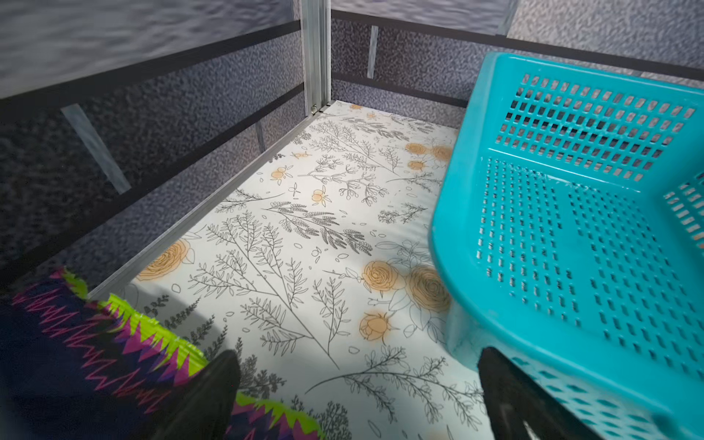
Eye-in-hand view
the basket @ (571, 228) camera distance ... 24.6 cm
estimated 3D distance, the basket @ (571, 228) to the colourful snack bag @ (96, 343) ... 36.6 cm
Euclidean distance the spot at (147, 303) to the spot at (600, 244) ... 38.1 cm
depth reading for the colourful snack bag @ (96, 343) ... 12.0 cm
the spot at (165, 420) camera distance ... 6.7 cm
